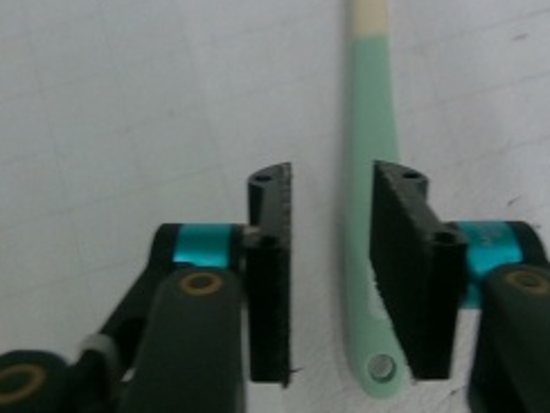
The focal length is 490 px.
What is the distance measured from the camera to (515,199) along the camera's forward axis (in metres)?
0.145

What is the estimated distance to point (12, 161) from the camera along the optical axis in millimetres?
148

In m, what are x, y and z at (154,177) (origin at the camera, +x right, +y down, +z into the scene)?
(-0.036, -0.009, 0.147)

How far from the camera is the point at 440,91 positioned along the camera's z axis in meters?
0.148

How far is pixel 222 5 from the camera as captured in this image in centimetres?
15.2

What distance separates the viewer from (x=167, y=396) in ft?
0.170

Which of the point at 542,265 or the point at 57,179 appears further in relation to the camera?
the point at 57,179

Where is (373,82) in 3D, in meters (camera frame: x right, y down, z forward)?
(0.030, -0.038, 0.148)

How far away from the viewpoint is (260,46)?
15.0cm

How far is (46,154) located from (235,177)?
0.058 metres

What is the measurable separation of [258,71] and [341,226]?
0.177ft

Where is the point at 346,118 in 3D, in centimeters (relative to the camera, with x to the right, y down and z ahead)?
(2.2, -2.7, 14.8)

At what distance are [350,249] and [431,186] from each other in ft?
0.101

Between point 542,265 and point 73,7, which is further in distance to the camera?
point 73,7

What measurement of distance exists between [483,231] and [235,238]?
1.60 inches

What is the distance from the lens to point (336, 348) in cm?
14.2

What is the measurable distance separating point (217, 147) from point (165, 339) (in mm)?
94

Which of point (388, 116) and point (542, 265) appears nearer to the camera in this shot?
point (542, 265)

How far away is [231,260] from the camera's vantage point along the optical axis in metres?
0.079

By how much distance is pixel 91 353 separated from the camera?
65 millimetres

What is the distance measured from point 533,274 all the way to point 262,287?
0.130 feet
